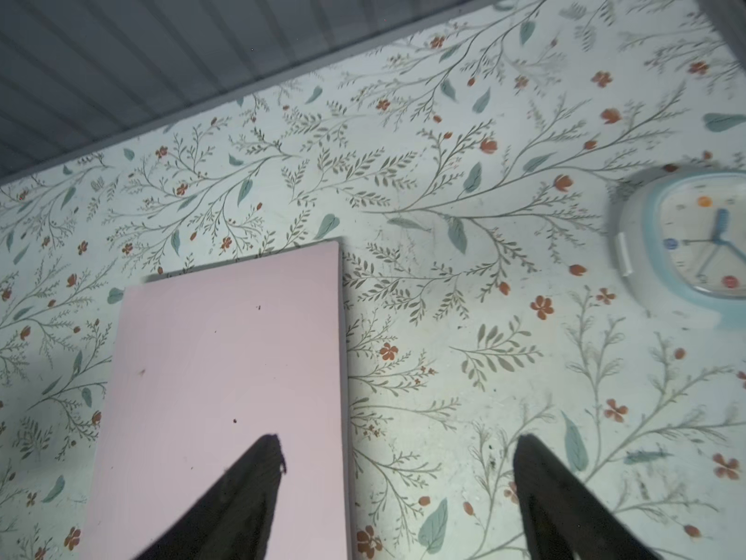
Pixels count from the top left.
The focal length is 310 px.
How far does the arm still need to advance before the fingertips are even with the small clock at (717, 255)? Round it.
12 cm

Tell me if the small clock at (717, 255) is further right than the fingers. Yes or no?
yes

